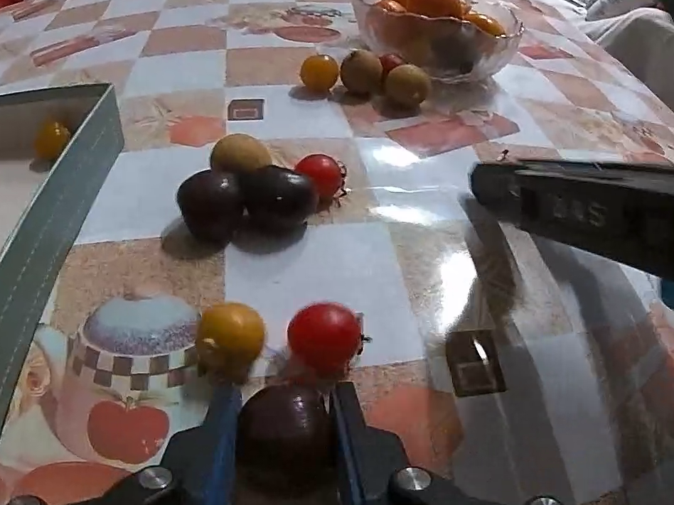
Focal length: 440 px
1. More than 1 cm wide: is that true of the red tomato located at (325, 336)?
Yes.
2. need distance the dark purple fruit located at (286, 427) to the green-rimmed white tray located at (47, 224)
distance from the dark purple fruit located at (286, 427) to the green-rimmed white tray located at (47, 224) is roughly 11.1 cm
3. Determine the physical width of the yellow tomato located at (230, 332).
The yellow tomato located at (230, 332) measures 2.0 cm across.
